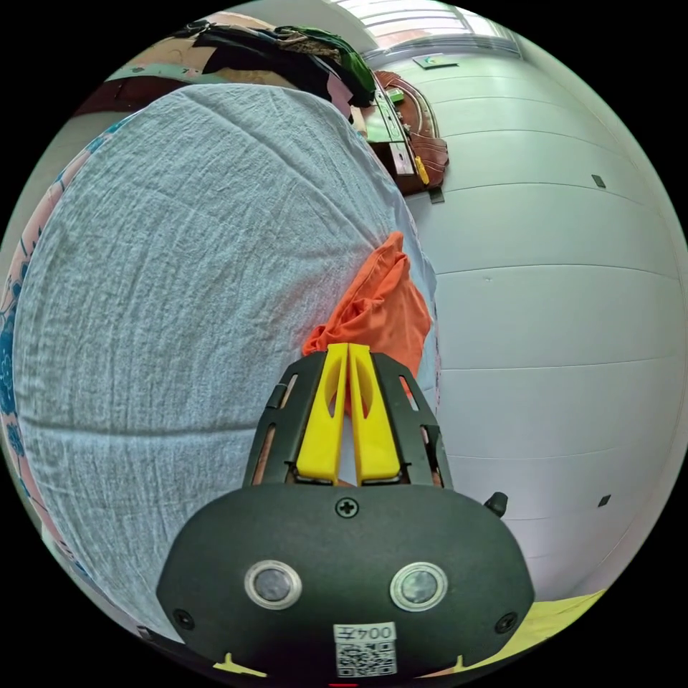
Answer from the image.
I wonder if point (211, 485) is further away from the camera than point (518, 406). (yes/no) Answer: No
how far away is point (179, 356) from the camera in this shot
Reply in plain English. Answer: 12.4cm.
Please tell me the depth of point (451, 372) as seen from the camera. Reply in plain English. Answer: I'd say 137.1cm.
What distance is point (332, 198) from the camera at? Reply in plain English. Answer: 30.4cm.
